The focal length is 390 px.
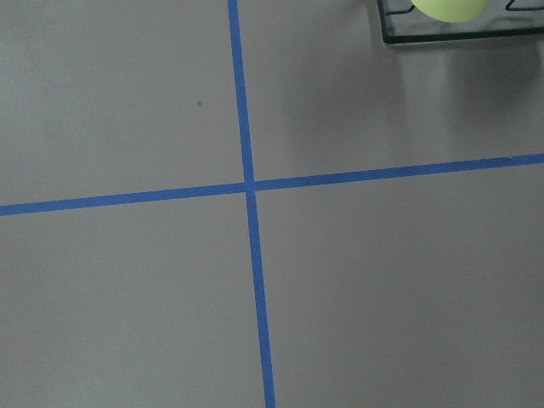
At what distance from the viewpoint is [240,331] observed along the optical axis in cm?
39.9

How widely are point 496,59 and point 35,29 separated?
492mm

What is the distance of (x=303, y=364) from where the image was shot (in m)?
0.398

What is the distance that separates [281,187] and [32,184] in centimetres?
25.9

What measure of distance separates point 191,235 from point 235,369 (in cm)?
14.2

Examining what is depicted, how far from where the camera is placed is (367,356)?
0.398m

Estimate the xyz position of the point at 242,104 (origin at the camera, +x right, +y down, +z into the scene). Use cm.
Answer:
(-3.1, -10.6, 41.4)

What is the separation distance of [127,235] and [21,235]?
0.359 ft

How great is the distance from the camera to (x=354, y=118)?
1.353 ft

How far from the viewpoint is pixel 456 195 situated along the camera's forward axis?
16.04 inches

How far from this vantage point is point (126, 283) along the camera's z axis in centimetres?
40.3

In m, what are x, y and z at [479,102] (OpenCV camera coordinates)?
(0.218, -0.108, 0.413)

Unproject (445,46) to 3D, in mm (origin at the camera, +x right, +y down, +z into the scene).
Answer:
(184, -169, 417)

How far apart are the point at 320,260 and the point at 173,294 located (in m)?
0.153

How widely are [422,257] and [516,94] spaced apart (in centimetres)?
19.9

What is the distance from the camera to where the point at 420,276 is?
40.3 centimetres

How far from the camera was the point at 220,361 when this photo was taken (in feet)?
1.305

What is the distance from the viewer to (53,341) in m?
0.400
